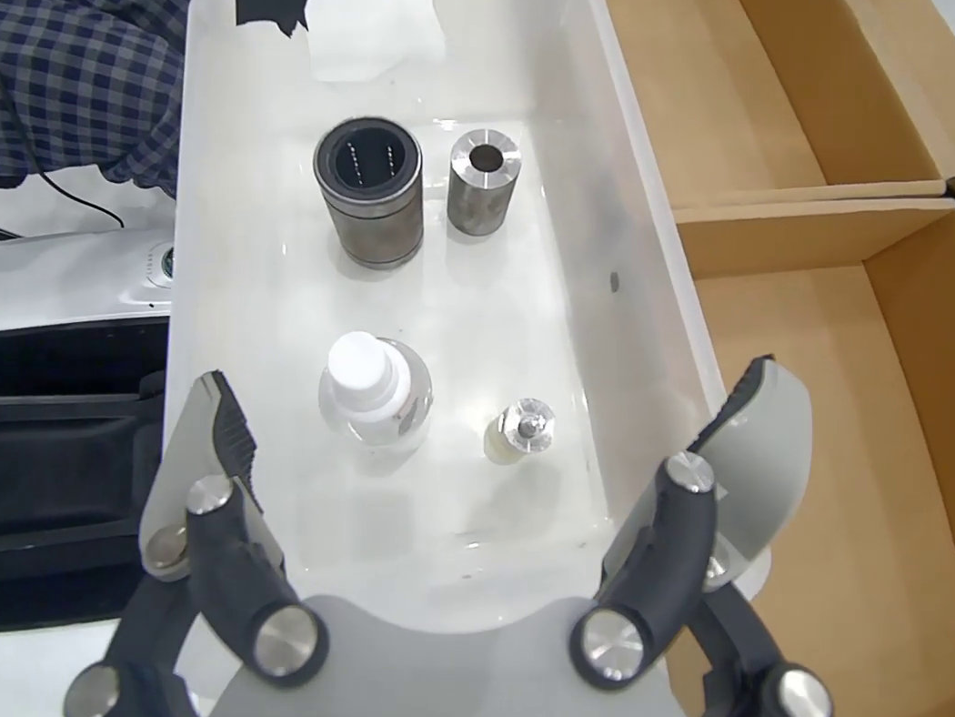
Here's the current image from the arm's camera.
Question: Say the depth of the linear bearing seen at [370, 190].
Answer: 20.1 cm.

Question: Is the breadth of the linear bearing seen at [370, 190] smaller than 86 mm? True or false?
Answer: True.

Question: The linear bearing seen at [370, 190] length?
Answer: 8.0 cm.

